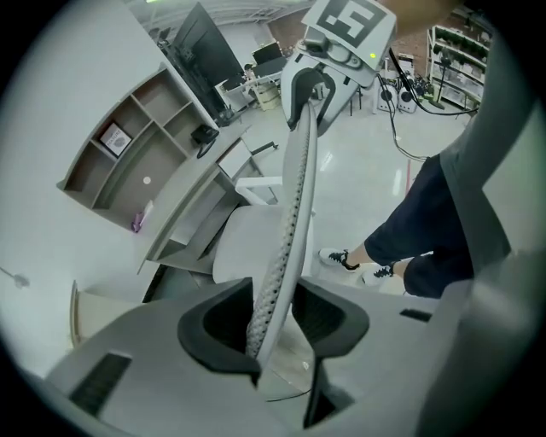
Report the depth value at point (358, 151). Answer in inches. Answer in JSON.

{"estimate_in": 44.7}

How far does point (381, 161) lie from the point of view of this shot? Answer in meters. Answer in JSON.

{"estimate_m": 0.986}

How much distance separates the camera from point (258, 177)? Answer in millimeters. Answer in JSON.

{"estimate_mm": 861}

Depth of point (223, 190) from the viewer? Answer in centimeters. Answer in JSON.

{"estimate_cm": 112.8}

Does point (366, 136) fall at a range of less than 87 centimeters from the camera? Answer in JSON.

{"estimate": false}

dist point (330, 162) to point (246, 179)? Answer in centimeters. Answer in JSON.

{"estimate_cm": 92.4}

